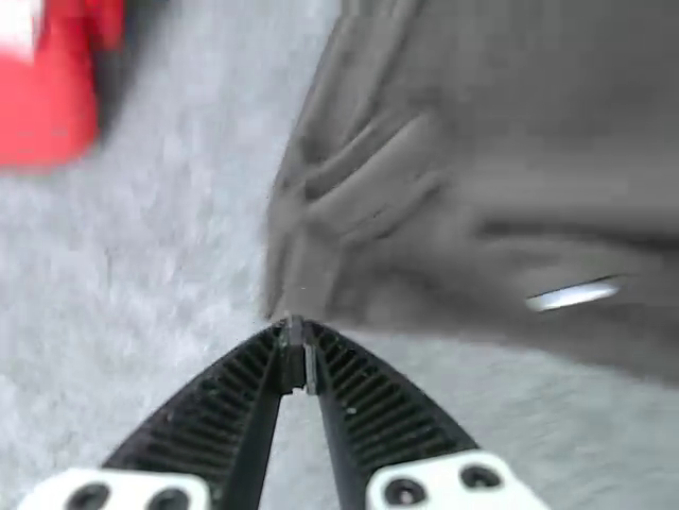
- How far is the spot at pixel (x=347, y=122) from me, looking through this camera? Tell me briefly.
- Maybe 15.3 cm.
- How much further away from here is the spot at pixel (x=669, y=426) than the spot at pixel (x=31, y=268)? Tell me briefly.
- 3.2 cm farther.
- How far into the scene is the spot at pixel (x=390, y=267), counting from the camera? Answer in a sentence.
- The depth is 17.2 cm.
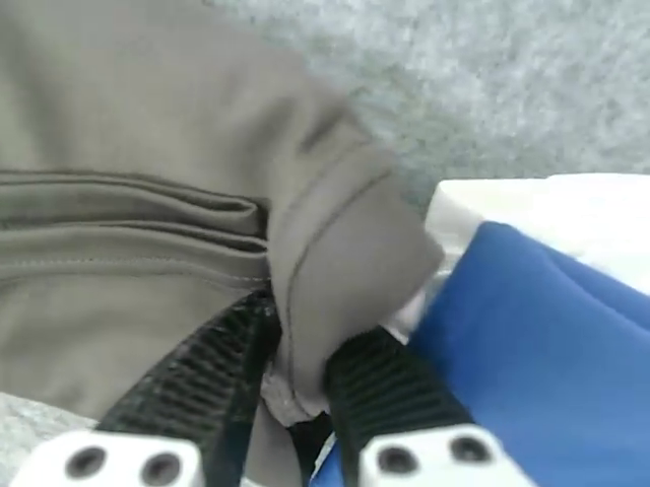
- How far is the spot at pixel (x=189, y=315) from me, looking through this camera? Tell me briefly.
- Maybe 12.9 cm.
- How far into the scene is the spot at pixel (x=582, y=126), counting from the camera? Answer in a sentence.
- The depth is 9.8 cm.
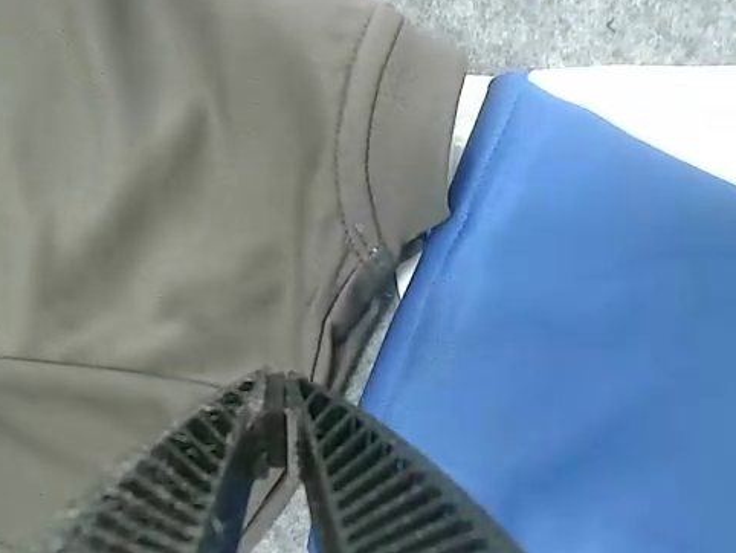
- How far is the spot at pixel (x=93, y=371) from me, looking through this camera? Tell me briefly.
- Maybe 18.9 cm.
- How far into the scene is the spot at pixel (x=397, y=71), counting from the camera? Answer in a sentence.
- The depth is 19.2 cm.
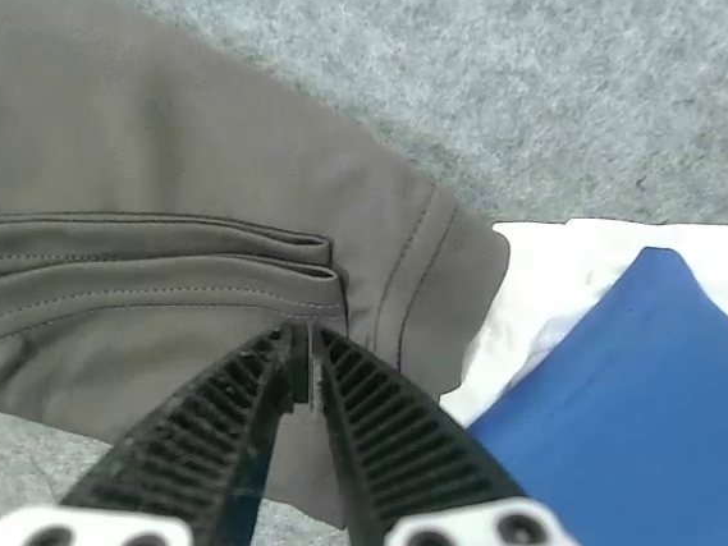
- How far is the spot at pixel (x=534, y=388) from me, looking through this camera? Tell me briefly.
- Maybe 16.7 cm.
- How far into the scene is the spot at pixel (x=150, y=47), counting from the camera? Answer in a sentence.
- The depth is 15.2 cm.
